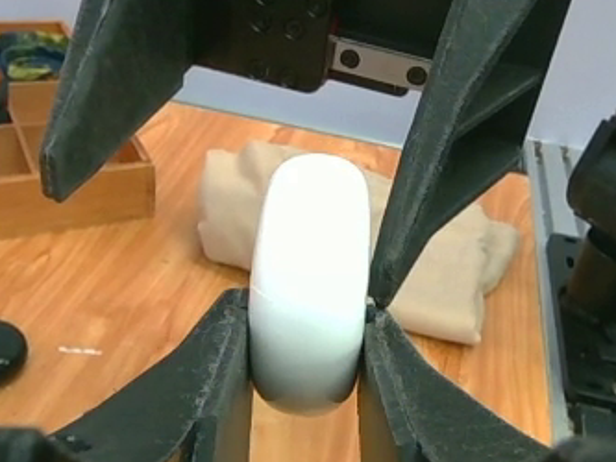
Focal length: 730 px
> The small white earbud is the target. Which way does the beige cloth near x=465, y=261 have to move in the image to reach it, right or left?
Left.
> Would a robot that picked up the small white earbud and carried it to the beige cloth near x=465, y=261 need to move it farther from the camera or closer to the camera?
Farther.
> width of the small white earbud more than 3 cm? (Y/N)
N.
